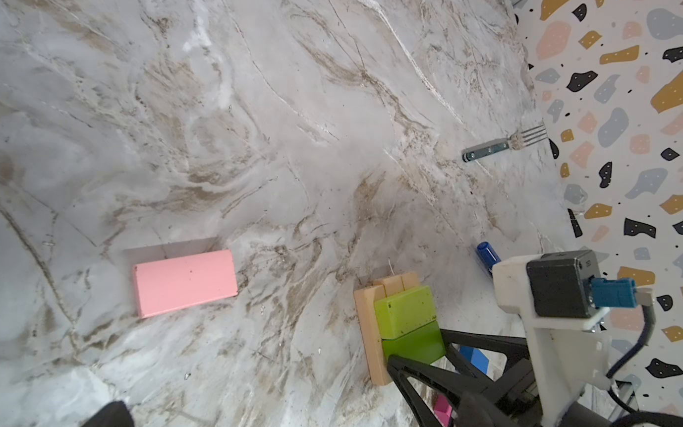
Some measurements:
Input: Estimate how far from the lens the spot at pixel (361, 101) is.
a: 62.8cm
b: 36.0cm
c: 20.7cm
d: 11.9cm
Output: b: 36.0cm
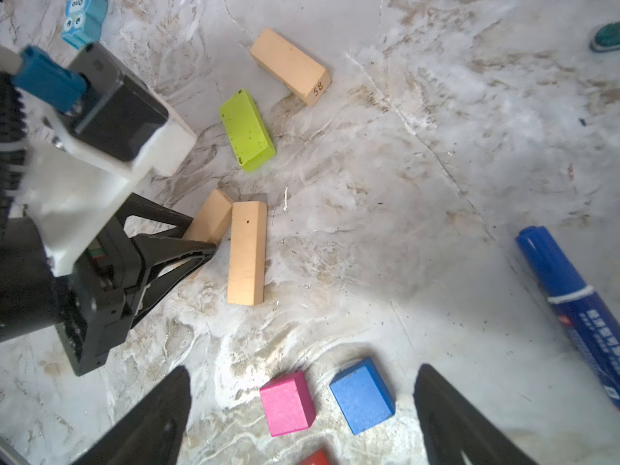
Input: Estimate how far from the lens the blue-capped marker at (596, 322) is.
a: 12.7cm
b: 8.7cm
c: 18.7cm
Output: a: 12.7cm
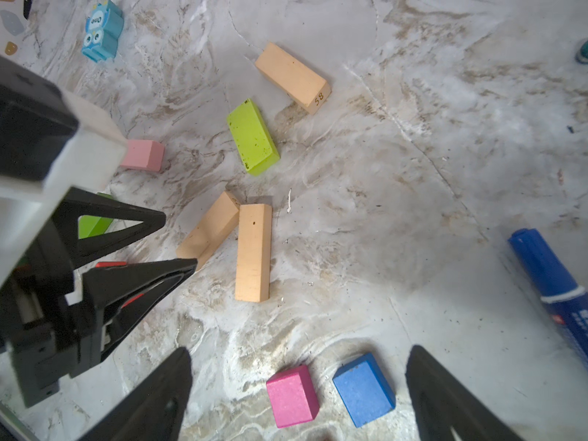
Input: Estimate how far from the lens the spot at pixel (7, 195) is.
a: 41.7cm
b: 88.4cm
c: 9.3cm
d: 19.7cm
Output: c: 9.3cm
